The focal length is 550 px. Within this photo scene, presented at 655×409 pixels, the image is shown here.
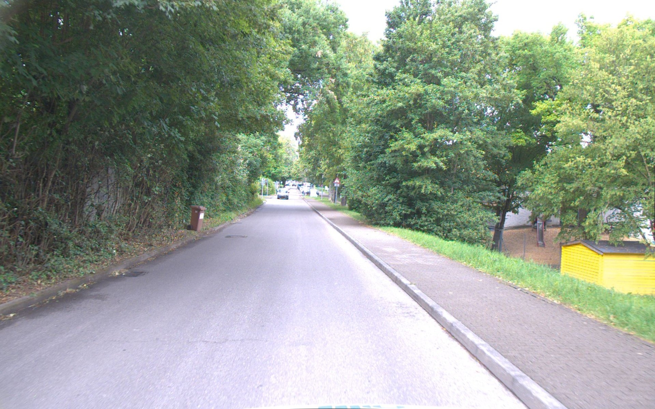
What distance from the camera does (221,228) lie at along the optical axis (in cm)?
2480

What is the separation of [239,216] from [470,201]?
1473 cm

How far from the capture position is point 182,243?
16.7m

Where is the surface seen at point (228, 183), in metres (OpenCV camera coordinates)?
(-5.18, -0.84, 27.36)

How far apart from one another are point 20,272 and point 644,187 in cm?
2783

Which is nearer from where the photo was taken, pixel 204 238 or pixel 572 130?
pixel 204 238

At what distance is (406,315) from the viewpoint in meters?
7.53

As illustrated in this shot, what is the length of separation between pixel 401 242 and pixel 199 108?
7.93m

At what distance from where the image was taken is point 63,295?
8.35 m

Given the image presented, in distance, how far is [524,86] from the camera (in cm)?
3269

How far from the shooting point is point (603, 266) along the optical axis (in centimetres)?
2503

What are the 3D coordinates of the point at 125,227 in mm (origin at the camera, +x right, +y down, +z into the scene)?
(-5236, 630, 13882)

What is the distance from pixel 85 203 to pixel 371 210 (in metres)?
21.5

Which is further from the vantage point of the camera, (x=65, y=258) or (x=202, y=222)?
(x=202, y=222)

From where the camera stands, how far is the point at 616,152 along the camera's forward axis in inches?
978

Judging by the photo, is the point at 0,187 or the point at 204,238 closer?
the point at 0,187

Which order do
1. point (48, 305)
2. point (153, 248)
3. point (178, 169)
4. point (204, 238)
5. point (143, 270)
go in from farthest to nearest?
point (204, 238) > point (178, 169) > point (153, 248) > point (143, 270) > point (48, 305)

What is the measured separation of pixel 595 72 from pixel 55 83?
78.4ft

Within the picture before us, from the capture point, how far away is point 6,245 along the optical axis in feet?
29.7

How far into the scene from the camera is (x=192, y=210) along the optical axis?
22118mm

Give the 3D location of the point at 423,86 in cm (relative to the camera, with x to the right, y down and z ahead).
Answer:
(436, -525, 2634)

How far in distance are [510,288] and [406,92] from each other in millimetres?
17998

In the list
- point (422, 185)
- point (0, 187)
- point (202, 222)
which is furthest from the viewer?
point (422, 185)
